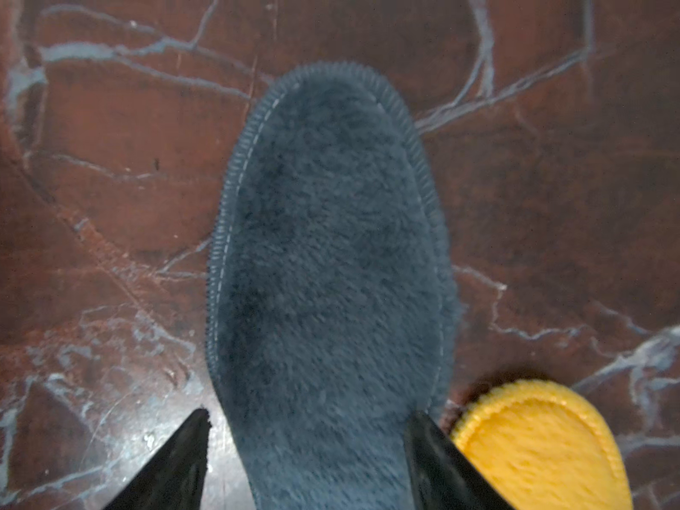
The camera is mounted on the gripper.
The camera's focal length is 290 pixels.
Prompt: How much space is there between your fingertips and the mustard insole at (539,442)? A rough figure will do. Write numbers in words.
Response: Eighty-three millimetres

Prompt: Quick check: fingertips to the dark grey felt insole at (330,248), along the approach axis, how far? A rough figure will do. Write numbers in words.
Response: Twenty-three millimetres

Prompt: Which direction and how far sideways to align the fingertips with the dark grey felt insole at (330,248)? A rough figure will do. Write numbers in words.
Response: Right by seven millimetres

